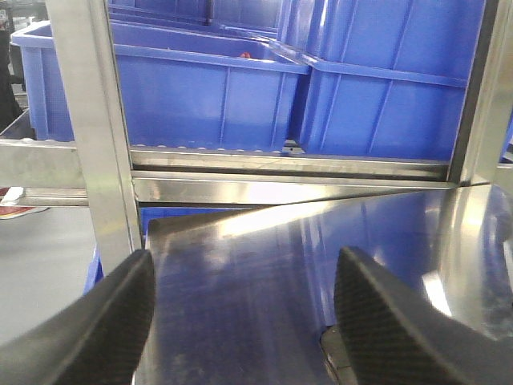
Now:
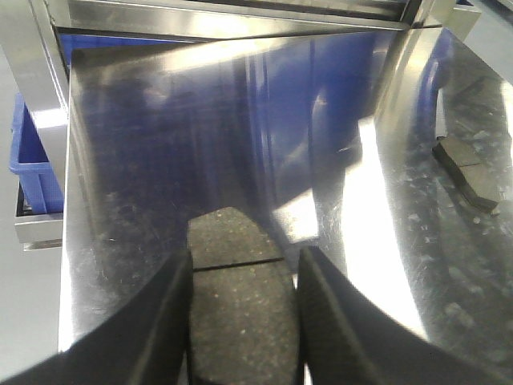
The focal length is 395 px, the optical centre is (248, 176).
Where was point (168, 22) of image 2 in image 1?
[231, 192]
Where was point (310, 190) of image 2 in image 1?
hidden
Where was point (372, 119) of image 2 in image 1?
[437, 275]
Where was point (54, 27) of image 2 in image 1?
[137, 202]
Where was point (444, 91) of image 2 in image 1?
[509, 244]
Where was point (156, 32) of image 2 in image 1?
[222, 201]
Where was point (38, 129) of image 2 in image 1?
hidden
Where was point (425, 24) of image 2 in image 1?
[472, 182]
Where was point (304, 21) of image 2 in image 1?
[353, 185]
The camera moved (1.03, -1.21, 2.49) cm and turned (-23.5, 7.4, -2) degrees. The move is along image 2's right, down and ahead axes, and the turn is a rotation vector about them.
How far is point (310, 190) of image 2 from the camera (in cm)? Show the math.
Same point in image 1: hidden, so can't triangulate
Estimated depth ≈ 40.9 cm
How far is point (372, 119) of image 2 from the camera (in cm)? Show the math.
Same point in image 1: (437, 275)
Lens distortion: small
With the camera's turn undone = (437, 275) rotated by (23.5, -7.4, 2) degrees = (374, 115)
Shift in y = 115 - 119 = -4 px, too small to triangulate
Estimated depth ≈ 50.1 cm
